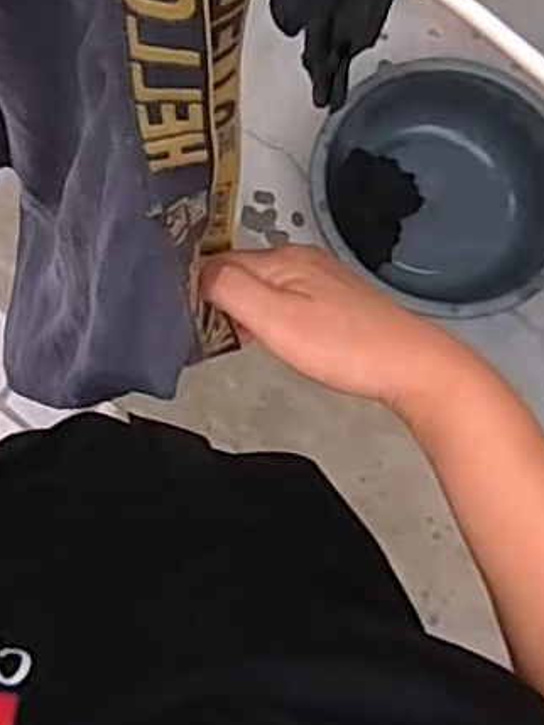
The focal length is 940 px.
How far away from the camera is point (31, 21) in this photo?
0.920ft

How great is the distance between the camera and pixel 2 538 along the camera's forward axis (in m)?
0.31

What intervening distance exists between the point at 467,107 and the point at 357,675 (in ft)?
3.76

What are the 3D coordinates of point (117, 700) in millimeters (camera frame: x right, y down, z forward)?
(-42, 88, 258)

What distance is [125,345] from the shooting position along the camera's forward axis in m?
0.41

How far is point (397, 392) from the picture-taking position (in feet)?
1.38

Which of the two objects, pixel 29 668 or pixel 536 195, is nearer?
pixel 29 668

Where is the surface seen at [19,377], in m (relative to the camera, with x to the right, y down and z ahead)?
(-0.163, 0.009, 0.594)

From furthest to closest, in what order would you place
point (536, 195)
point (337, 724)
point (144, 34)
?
point (536, 195), point (337, 724), point (144, 34)

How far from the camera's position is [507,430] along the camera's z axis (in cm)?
41.3

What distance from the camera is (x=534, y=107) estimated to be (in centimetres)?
126.8

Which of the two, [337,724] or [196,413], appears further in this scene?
[196,413]

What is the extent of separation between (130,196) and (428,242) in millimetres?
1104

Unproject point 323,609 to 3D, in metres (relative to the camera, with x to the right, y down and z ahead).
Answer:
(0.015, 0.081, 0.334)

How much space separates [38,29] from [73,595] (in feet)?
0.58

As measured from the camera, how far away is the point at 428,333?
422mm

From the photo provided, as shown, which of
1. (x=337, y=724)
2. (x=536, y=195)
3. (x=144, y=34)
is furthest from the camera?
(x=536, y=195)

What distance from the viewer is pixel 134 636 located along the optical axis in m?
0.28

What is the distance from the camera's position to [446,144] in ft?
4.53

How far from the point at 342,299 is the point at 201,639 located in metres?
0.18

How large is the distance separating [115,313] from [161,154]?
4.01 inches

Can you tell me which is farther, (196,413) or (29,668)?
(196,413)

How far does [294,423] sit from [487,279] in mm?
348
